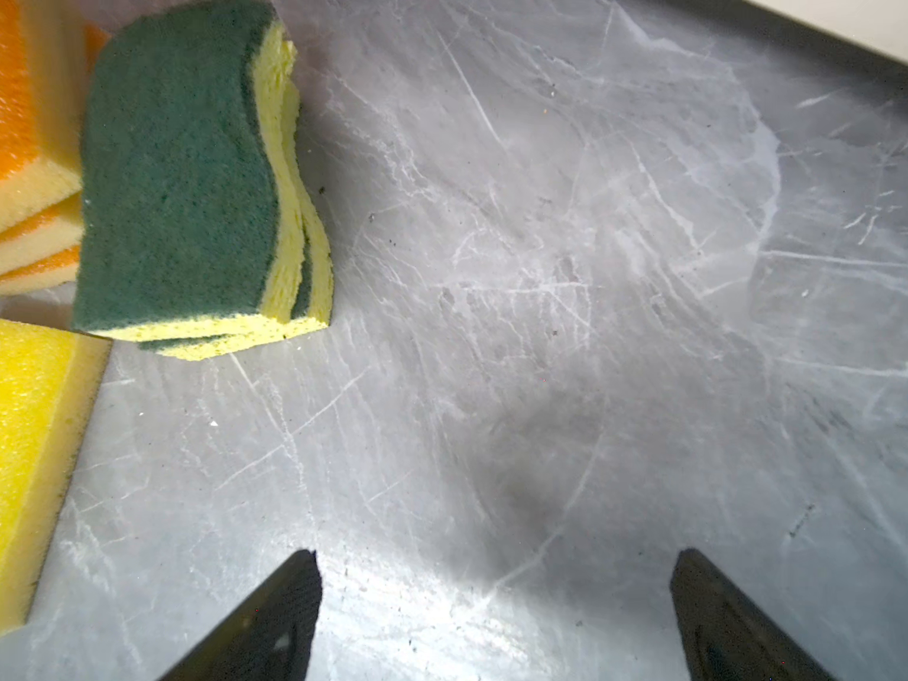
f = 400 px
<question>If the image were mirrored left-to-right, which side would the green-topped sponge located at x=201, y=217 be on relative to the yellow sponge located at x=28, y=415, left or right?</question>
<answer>left</answer>
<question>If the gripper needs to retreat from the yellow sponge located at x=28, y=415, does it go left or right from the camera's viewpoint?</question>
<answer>right</answer>
